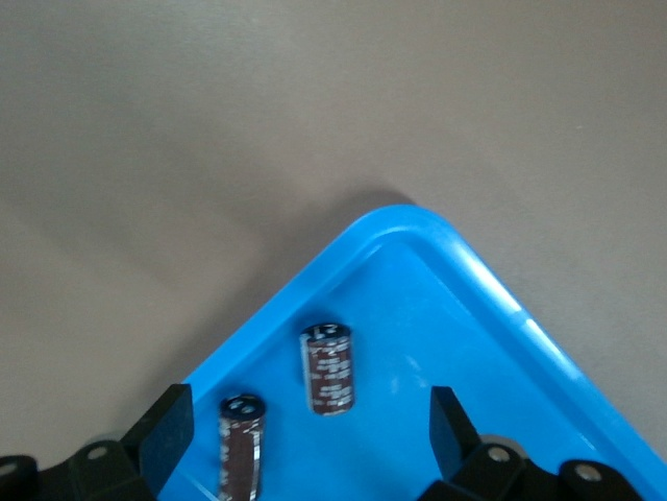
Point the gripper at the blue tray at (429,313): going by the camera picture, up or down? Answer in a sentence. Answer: Nudge it up.
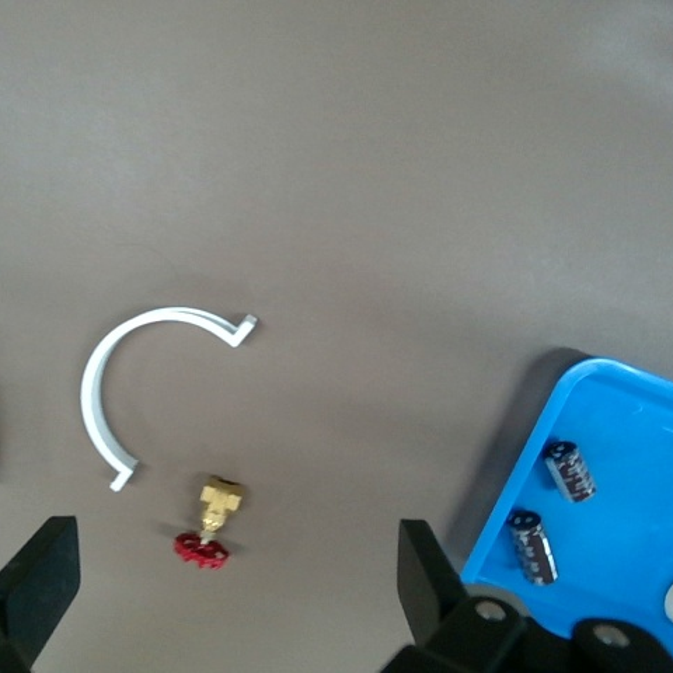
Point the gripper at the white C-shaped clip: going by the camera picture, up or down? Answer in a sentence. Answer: Nudge it up.
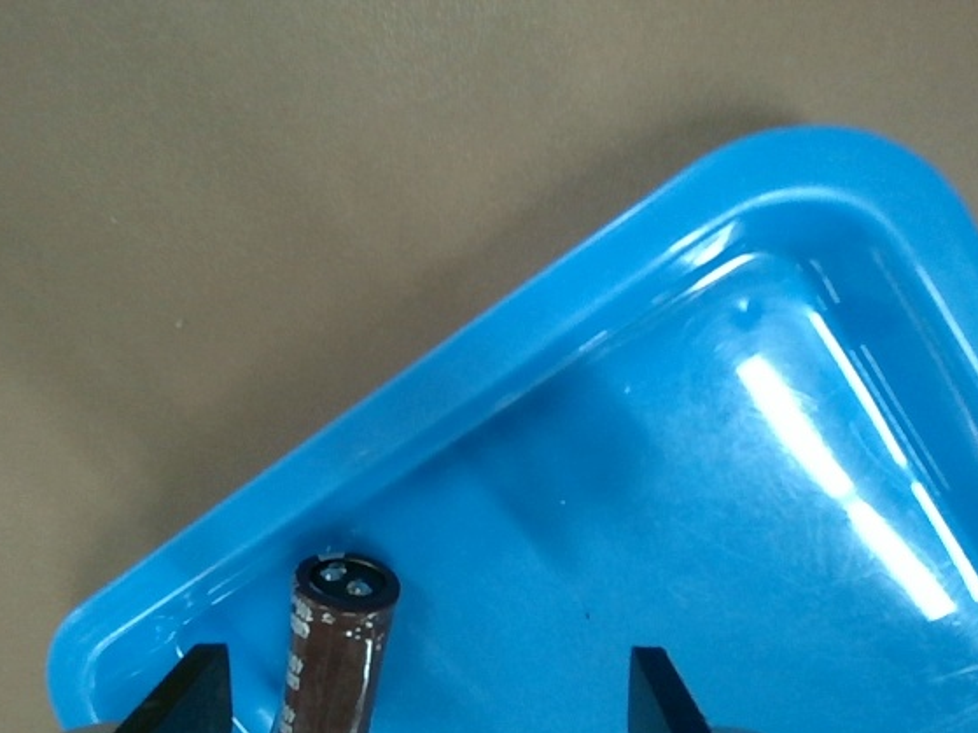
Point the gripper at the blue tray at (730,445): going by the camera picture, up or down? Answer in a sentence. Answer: Nudge it up.
